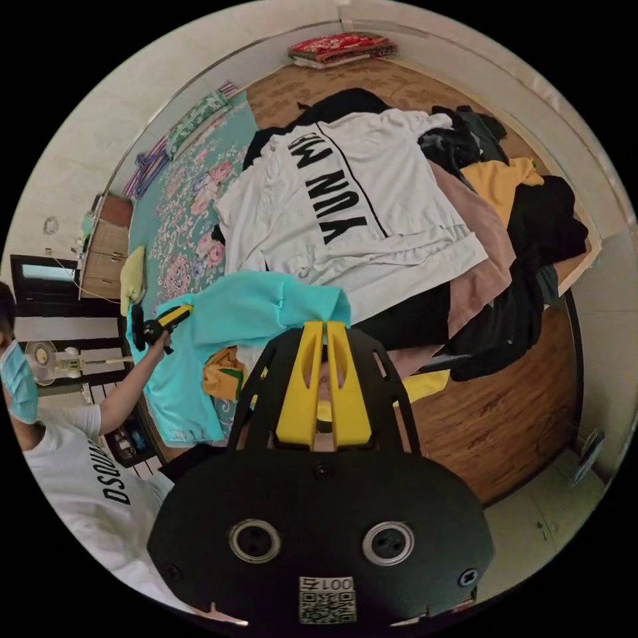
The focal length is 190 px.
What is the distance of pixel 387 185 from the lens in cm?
35.9

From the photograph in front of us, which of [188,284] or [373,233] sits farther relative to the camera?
[188,284]

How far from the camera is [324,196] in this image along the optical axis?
0.40m

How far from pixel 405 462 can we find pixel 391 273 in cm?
38.4

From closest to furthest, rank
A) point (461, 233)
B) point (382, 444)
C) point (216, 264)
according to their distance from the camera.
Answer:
point (382, 444) → point (461, 233) → point (216, 264)

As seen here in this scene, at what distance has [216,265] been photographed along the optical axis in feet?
2.11

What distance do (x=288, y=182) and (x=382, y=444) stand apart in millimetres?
574

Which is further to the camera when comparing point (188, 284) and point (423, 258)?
point (188, 284)

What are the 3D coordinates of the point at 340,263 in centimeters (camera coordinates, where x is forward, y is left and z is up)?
(38.4, -4.8, 13.3)

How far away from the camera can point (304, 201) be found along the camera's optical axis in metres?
0.41

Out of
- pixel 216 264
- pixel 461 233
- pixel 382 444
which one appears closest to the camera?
pixel 382 444

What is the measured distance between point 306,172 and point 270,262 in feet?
0.91

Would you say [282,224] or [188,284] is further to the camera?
[188,284]

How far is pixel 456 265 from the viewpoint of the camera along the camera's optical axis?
0.34 metres

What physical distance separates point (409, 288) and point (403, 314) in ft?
0.19

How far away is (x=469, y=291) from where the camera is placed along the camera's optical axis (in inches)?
13.27

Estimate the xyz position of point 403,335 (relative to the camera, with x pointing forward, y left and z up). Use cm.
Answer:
(36.6, -17.9, -2.0)

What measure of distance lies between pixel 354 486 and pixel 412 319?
37.7cm

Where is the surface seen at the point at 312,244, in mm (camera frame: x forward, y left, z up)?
(404, 12, 185)

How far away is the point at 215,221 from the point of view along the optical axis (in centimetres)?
64.5

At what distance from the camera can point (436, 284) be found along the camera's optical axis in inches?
13.72

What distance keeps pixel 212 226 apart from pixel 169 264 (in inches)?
14.42

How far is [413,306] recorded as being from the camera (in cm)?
36.3
